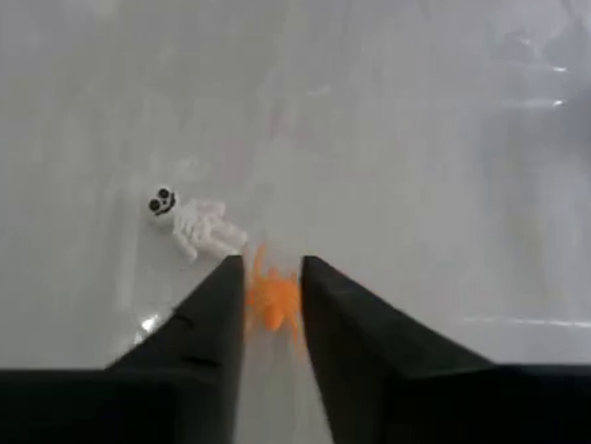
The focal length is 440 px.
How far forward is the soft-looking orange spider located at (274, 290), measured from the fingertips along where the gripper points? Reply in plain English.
The soft-looking orange spider located at (274, 290): 1.1 inches.

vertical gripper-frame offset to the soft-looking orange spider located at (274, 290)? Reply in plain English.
0.8 inches down.

